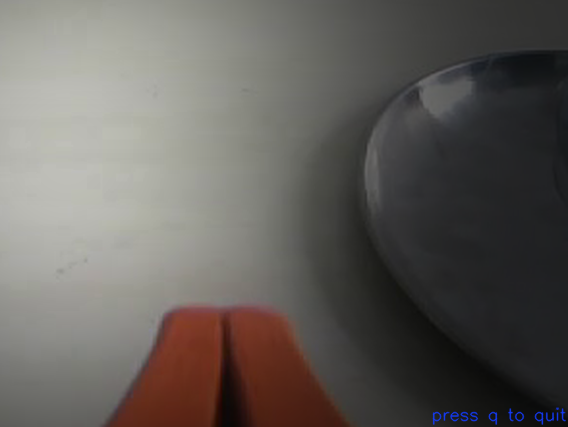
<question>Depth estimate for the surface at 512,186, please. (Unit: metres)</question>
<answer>about 0.426 m</answer>
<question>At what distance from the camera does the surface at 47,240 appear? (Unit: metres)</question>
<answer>about 0.375 m</answer>
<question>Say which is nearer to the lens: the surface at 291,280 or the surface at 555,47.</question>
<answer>the surface at 291,280</answer>
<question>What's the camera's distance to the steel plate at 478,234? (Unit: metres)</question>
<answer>about 0.398 m</answer>
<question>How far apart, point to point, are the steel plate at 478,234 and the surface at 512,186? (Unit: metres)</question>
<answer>about 0.040 m</answer>
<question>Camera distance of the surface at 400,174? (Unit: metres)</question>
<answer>about 0.421 m</answer>
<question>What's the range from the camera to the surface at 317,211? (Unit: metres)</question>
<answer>about 0.405 m</answer>
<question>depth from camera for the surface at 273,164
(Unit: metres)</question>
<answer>about 0.428 m</answer>
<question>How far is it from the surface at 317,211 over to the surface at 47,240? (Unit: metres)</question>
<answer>about 0.113 m</answer>
